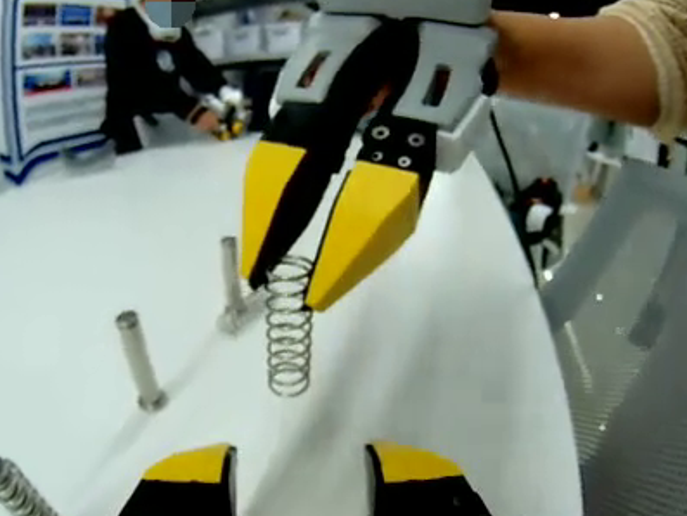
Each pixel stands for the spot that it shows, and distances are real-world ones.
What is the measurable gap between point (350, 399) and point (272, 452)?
0.055 metres

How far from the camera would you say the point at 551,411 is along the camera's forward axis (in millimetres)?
182

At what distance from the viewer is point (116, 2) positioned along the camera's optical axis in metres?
1.747

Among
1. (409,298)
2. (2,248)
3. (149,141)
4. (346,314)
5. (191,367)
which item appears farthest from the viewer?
(149,141)

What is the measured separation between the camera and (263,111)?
2.199 meters

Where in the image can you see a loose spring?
(288, 336)

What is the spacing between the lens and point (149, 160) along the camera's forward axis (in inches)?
37.92

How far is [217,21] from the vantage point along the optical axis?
2731mm

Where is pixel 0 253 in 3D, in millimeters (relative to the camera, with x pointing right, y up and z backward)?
(-442, 12, -324)

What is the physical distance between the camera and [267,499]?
0.130m

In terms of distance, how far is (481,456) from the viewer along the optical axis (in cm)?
15.6

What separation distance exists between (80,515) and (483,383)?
228mm

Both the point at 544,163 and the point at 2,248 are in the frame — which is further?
the point at 544,163

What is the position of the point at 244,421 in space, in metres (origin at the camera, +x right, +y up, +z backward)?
(-0.049, -0.084, -0.170)

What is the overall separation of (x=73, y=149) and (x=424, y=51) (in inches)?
98.33

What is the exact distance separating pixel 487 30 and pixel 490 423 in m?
0.191

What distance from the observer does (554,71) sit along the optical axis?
0.190 metres

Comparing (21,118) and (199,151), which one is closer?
(199,151)
